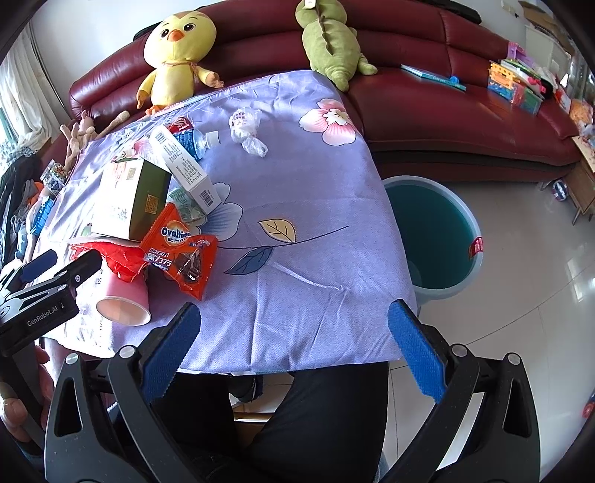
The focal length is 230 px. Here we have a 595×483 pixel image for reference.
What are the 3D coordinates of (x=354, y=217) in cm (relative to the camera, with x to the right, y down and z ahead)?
(7.3, -2.7, 27.0)

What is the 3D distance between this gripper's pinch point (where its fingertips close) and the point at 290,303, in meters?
0.101

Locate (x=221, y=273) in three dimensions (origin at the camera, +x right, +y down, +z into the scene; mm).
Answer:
(-85, 40, 257)

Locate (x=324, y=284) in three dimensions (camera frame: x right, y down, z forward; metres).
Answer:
(0.032, 0.047, 0.235)

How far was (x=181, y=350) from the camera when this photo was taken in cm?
8.4

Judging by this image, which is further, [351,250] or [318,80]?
[318,80]

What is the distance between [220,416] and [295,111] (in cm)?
56.8

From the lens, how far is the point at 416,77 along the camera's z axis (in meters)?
0.697

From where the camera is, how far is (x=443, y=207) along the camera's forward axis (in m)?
0.378

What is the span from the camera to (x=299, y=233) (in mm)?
271

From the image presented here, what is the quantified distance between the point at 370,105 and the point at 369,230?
21.57 inches

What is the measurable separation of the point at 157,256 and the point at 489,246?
1.128 metres

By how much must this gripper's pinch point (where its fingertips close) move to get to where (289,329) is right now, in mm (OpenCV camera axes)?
(-5, 50, 81)

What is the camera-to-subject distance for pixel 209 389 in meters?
0.276

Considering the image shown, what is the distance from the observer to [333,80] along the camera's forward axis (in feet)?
2.192

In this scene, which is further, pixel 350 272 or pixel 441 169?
pixel 441 169

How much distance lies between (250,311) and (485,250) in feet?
3.259

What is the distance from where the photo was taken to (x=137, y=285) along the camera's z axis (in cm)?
21.2

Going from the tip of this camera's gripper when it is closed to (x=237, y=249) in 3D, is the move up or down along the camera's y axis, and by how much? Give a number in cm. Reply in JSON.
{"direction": "up", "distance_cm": 2.5}

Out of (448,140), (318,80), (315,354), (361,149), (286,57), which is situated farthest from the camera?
(286,57)

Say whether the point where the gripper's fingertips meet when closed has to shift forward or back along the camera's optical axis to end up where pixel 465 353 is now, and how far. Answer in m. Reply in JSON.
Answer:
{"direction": "back", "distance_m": 0.070}

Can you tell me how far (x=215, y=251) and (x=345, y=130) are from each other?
294mm

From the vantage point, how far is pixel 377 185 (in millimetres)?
301

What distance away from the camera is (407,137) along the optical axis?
590mm

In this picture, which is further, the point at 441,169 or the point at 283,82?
the point at 441,169

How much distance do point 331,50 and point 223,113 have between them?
1.709 feet

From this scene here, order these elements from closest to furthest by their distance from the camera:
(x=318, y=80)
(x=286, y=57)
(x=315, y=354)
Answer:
1. (x=315, y=354)
2. (x=318, y=80)
3. (x=286, y=57)
